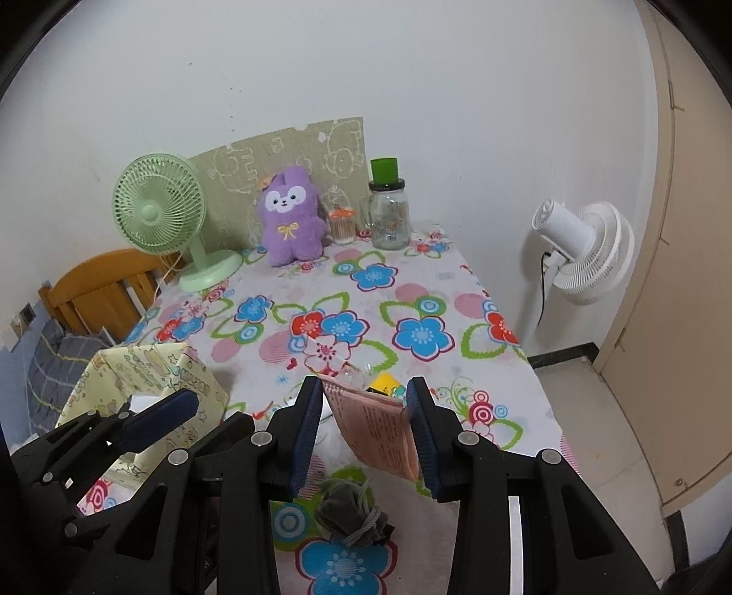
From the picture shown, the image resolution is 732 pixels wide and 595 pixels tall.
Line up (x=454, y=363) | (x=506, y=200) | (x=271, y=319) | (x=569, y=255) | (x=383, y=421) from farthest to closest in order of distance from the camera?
1. (x=506, y=200)
2. (x=569, y=255)
3. (x=271, y=319)
4. (x=454, y=363)
5. (x=383, y=421)

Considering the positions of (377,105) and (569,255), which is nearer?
(377,105)

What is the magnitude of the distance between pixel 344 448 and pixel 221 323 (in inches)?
12.45

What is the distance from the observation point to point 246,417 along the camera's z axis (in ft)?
0.405

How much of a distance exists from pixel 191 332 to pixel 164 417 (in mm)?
377

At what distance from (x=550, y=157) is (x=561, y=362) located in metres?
0.971

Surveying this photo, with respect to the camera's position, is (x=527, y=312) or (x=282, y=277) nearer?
(x=282, y=277)

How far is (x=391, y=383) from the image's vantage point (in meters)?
0.247

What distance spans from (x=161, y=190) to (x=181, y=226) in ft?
0.277

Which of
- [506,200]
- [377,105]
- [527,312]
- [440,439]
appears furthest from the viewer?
[527,312]

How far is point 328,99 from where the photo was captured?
0.486 metres

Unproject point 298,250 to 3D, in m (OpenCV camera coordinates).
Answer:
(-0.132, -0.129, 0.559)

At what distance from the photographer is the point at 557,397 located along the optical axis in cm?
97.6

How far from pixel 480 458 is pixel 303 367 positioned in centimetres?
30.0

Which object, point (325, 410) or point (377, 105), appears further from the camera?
point (377, 105)

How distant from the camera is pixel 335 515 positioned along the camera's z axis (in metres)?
0.161

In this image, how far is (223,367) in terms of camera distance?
1.168 ft

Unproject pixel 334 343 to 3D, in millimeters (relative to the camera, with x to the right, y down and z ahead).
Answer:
(-38, 39, 374)

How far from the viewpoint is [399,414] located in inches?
4.22

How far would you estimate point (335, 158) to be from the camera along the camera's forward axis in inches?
22.68

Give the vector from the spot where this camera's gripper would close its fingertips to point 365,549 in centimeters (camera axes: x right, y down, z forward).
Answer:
(0.0, 15.6, 4.2)

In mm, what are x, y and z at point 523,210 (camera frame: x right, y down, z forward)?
(445, -286, 657)

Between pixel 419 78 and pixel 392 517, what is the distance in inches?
29.62

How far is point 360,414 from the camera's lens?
0.120 metres

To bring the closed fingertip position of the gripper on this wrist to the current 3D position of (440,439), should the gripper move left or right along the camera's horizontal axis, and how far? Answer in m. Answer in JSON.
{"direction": "right", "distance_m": 0.023}

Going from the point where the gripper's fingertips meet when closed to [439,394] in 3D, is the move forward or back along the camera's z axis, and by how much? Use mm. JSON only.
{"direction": "forward", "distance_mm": 160}

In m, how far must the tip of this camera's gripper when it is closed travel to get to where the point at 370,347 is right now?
0.230
